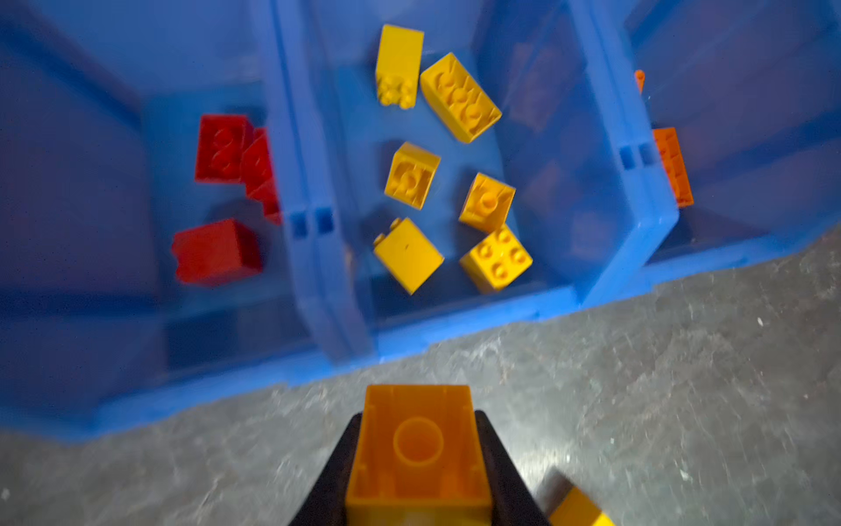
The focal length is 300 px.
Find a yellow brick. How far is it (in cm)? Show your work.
Pixel: (401, 42)
Opposite edges: (377, 64), (419, 69)
Apparent size = sqrt((419 - 377)^2 + (69 - 64)^2) = 42 px
Real size: about 3.2 cm
Depth = focal length * real size / apparent size = 300 * 3.2 / 42 = 22.9 cm
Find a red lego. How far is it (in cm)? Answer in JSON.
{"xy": [217, 250], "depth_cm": 19.4}
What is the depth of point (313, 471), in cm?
21.2
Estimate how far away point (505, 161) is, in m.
0.242
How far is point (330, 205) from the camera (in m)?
0.126
